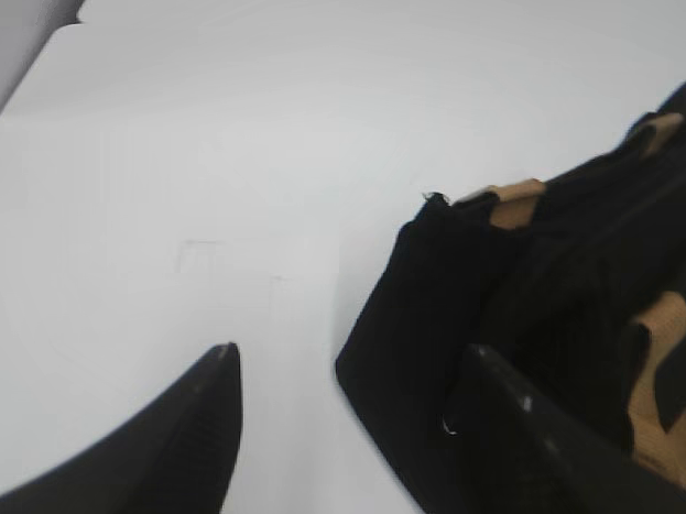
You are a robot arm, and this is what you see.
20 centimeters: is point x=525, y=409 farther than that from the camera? Nope.
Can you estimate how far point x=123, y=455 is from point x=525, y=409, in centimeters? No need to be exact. It's about 6 centimeters.
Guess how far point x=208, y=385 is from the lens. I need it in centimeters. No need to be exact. It's about 10 centimeters away.
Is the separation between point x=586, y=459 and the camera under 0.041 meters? Nope.
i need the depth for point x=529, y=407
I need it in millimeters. Roughly 92 millimeters from the viewpoint.
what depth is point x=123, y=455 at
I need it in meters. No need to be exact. The camera is 0.08 meters from point x=123, y=455.
